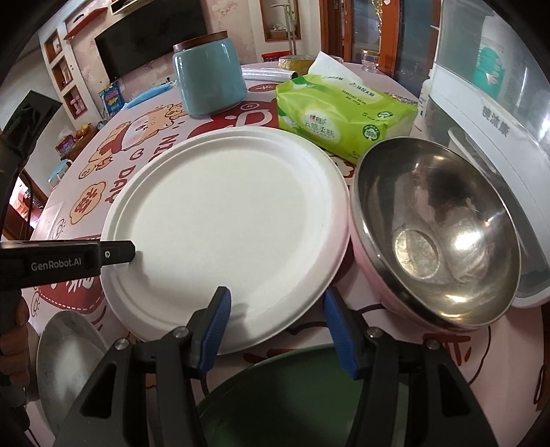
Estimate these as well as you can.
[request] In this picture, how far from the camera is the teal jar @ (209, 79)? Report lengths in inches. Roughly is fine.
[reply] 9 inches.
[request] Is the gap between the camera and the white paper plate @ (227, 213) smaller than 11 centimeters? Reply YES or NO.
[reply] NO.
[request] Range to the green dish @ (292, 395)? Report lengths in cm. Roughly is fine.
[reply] 9 centimeters.
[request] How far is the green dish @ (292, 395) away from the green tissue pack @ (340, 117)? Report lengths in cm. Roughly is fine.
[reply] 20 centimeters.
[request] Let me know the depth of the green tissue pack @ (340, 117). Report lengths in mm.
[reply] 154 millimeters.
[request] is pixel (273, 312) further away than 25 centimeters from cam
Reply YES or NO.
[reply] NO.
